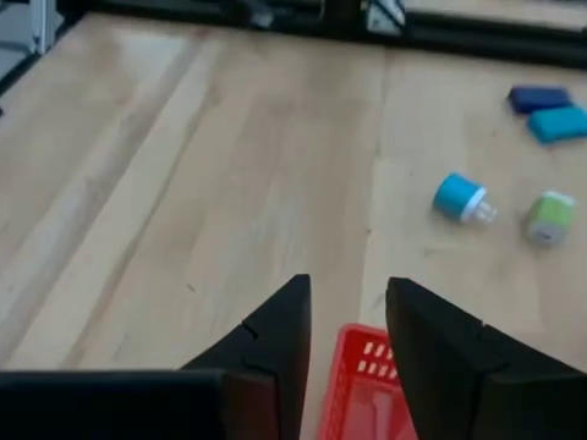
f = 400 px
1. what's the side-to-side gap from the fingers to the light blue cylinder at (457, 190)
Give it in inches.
It comes to 5 inches right.
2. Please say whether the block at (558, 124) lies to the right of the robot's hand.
Yes.
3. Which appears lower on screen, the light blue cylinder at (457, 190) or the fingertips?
In the image, the fingertips appear lower than the light blue cylinder at (457, 190).
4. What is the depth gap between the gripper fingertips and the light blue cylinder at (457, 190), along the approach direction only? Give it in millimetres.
That'd be 227 millimetres.
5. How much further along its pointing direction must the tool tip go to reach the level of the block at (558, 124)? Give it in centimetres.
It's 33 centimetres.
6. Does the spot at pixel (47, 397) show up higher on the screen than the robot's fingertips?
No.
